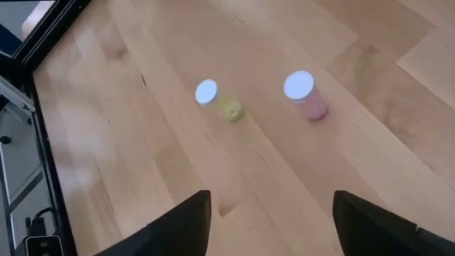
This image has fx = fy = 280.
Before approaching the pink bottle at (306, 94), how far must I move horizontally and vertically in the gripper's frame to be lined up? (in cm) Go 3.8 centimetres to the right and 2.1 centimetres up.
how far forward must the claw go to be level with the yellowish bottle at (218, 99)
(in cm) The yellowish bottle at (218, 99) is 18.5 centimetres ahead.
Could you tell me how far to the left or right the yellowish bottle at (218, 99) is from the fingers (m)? Looks like 0.041 metres to the left.
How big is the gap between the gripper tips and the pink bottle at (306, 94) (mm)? 142 millimetres, roughly.
